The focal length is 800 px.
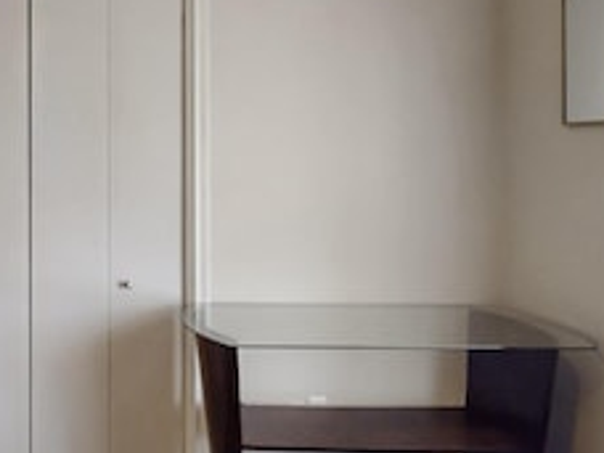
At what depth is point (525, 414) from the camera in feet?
9.12

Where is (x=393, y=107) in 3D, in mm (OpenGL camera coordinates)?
(325, 451, -3058)

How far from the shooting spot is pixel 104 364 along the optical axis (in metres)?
2.94

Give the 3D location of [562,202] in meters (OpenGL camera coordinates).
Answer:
(0.85, 0.09, -2.85)

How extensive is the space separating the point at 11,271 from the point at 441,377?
5.38 feet

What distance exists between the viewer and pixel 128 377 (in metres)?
2.96

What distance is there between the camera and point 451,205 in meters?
3.14

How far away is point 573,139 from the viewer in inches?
110

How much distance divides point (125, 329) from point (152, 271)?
235 millimetres

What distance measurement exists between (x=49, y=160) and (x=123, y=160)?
0.27 meters

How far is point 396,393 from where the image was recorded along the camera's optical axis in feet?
10.3

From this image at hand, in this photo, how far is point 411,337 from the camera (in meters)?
2.67

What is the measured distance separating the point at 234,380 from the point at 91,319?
29.5 inches

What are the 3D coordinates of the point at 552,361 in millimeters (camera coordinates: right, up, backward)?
(744, -402, -2674)

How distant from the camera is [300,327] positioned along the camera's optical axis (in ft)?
8.95

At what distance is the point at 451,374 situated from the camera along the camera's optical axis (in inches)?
125

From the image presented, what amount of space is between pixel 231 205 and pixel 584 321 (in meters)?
1.22

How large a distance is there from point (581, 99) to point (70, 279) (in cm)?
184
